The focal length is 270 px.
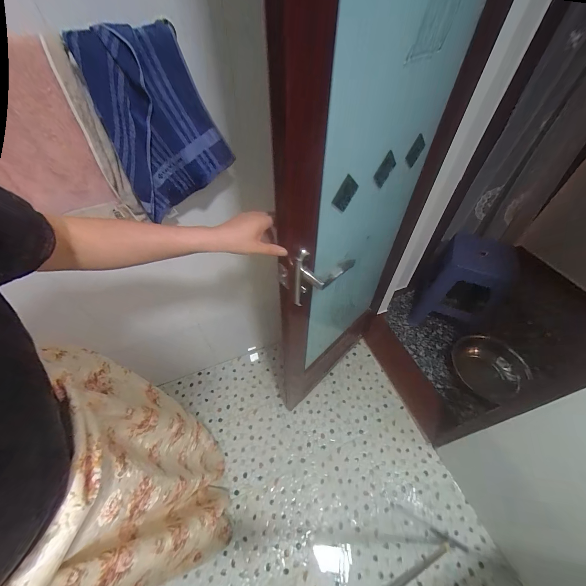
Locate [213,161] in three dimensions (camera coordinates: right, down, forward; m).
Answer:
(-0.177, -0.294, 0.590)

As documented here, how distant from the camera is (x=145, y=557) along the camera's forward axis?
529 millimetres

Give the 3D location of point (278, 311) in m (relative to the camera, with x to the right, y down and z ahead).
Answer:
(-0.070, 0.085, 1.240)

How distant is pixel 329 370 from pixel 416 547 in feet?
2.328

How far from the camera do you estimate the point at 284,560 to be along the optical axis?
38.76 inches

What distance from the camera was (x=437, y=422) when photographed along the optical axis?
1.253 meters

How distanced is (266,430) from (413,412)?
2.363 feet

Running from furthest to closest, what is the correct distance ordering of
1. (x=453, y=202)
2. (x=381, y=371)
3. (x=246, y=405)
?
1. (x=453, y=202)
2. (x=381, y=371)
3. (x=246, y=405)

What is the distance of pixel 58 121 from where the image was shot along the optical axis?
45.7cm

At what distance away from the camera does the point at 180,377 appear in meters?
1.363

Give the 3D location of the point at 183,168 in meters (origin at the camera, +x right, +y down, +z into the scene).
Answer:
(-0.242, -0.273, 0.582)

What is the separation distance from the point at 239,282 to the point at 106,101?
2.426ft

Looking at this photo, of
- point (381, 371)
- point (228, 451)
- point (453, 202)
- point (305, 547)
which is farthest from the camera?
point (453, 202)

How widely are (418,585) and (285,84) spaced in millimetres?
1492

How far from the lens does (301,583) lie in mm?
947

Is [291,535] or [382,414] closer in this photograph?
[291,535]

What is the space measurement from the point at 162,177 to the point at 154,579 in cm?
88.4

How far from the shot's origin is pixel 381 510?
107.1 centimetres

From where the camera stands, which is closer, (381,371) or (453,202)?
(381,371)

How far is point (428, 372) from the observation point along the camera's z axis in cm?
141.5

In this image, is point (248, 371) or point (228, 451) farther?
point (248, 371)

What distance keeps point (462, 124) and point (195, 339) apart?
147.0cm

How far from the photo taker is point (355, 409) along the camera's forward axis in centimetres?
130.3
